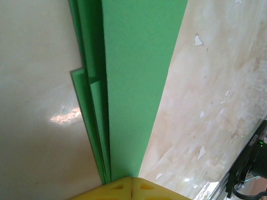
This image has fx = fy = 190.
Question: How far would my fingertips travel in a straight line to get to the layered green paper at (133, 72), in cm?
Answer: 5.6

